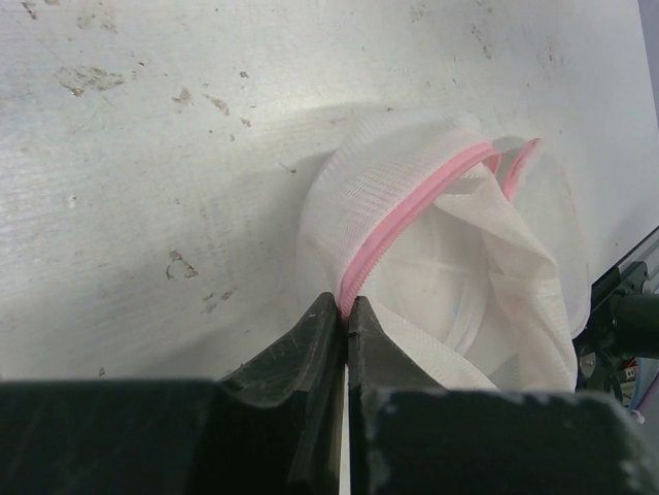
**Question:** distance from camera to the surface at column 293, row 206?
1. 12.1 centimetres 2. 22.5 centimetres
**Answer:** 2. 22.5 centimetres

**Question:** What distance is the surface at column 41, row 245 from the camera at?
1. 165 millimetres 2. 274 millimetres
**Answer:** 1. 165 millimetres

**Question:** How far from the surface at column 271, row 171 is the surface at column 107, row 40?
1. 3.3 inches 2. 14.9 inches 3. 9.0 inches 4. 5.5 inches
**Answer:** 1. 3.3 inches

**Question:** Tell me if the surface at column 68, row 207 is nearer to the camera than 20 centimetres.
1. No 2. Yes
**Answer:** 2. Yes

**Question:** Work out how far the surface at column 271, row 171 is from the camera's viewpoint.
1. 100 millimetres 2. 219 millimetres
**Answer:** 2. 219 millimetres

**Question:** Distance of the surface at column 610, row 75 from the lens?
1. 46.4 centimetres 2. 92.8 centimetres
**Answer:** 1. 46.4 centimetres

